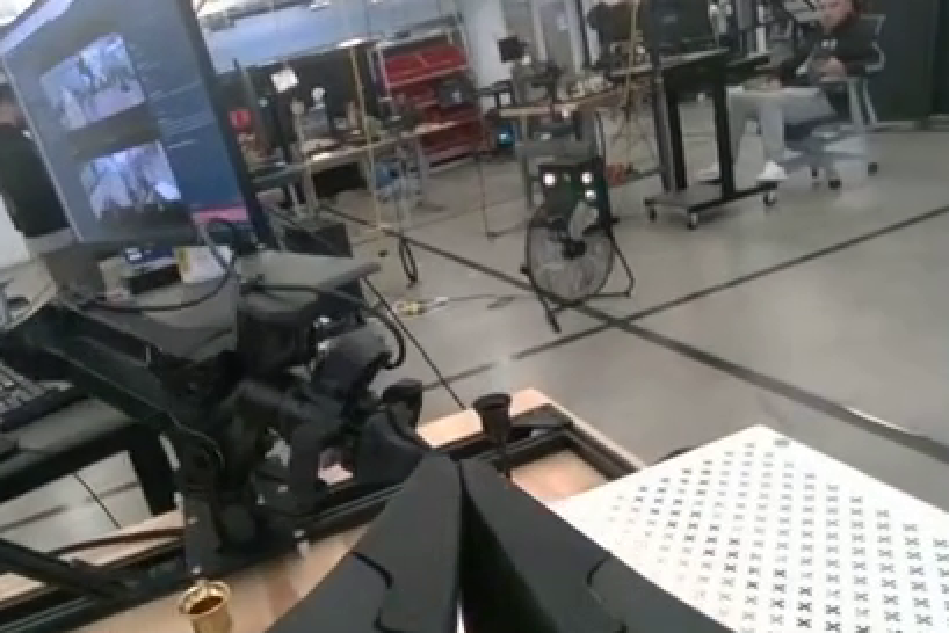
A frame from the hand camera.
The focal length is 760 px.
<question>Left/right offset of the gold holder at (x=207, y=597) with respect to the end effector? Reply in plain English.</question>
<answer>The off-center distance of the gold holder at (x=207, y=597) from the gripper centerline is 12.3cm left.</answer>
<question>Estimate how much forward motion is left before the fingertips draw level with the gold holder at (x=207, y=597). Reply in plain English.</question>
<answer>Looking down the gripper's axis, the fingertips are behind the gold holder at (x=207, y=597) by 29.2cm.</answer>
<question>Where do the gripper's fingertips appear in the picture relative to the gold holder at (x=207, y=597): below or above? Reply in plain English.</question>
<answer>In the picture, the gripper's fingertips are above the gold holder at (x=207, y=597).</answer>
